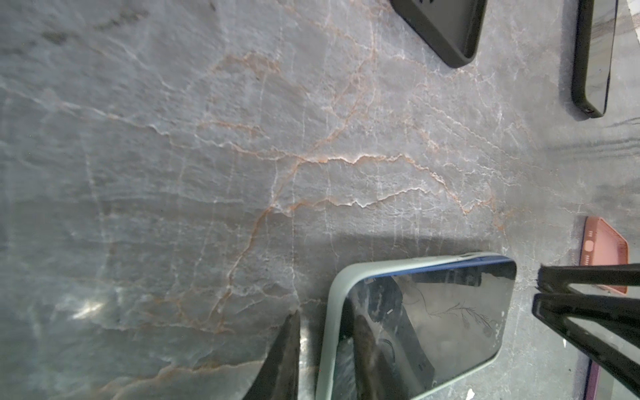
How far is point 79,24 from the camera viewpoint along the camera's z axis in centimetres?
6.8

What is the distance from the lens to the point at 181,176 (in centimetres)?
8.1

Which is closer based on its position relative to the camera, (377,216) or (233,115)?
(233,115)

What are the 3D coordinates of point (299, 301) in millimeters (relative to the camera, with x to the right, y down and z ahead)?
(-13, 45, 103)

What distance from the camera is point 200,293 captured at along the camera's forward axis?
0.084m

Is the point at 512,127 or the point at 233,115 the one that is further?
the point at 512,127

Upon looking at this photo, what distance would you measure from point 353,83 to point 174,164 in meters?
0.087

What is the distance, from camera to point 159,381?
7.9 cm

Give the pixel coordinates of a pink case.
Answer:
[606, 249]

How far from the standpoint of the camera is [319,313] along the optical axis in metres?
0.108

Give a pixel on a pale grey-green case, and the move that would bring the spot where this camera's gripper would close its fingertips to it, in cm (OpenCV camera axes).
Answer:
(332, 312), offset (0.3, -0.3, 0.7)

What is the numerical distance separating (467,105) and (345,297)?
148mm

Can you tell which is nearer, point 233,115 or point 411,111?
point 233,115

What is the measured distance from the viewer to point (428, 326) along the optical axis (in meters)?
0.124

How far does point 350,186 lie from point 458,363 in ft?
0.419

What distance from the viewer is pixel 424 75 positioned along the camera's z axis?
137 millimetres

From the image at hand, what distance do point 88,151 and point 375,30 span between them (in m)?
0.131

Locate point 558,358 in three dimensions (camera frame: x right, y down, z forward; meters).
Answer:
(0.251, 0.165, 0.243)

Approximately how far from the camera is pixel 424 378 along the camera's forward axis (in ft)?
0.415
